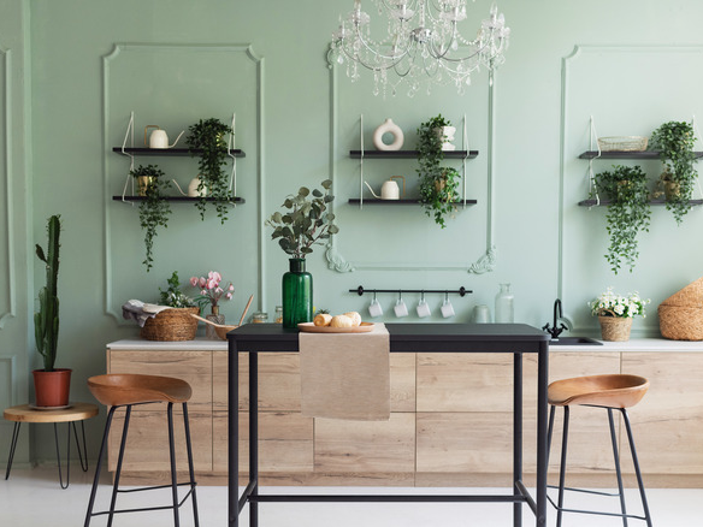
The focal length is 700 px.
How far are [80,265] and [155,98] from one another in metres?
1.17

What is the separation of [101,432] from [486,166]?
2.96 meters

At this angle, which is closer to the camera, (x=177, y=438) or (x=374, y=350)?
(x=374, y=350)

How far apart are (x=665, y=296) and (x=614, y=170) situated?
0.87 meters

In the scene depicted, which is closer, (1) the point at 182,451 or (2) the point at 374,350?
(2) the point at 374,350

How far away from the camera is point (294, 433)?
4.03 metres

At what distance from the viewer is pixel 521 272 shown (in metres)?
4.47

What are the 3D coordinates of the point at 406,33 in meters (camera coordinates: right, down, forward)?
(0.21, -0.90, 2.75)

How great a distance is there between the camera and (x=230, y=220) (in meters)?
4.53

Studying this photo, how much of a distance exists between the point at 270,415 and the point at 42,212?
6.57 feet

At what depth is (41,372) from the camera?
4157 millimetres

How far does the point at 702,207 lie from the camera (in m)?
4.40

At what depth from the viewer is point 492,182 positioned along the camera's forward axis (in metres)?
4.45

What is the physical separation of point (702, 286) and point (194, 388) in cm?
309

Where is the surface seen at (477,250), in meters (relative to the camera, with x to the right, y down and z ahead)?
(0.81, -0.08, 4.48)

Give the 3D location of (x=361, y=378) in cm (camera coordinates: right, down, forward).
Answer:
(4, 44, 268)

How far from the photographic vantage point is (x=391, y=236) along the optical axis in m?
4.50

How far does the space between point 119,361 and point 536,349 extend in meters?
2.47

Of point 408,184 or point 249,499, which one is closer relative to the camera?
point 249,499

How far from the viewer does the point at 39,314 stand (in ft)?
13.8

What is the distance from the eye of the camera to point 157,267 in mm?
4554
